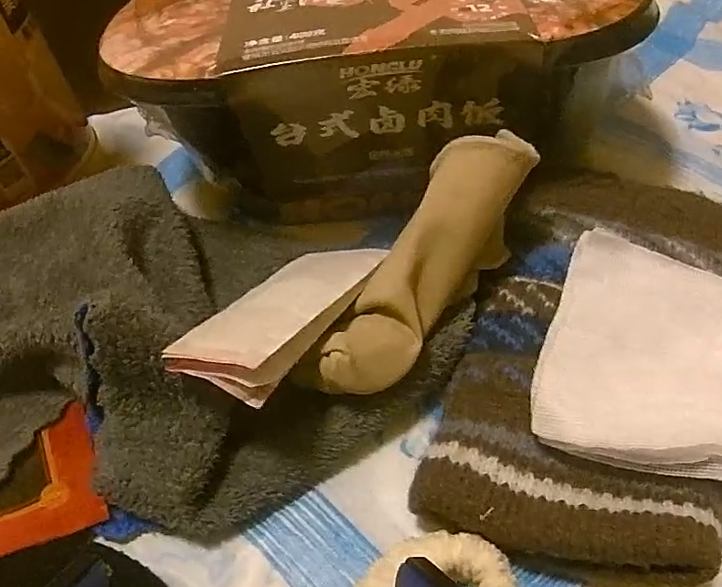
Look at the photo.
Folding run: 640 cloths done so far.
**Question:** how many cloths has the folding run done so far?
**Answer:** It has done 640 cloths so far.

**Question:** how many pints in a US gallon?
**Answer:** 8 pints

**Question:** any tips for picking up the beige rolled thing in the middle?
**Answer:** Pinch it gently around the middle, since it looks soft and could unroll.

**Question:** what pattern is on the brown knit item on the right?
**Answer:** It has knitted bands in blue and off-white running across the brown.

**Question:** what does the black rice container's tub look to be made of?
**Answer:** It looks like moulded plastic.

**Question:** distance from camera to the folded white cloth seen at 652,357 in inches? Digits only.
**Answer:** 7.2

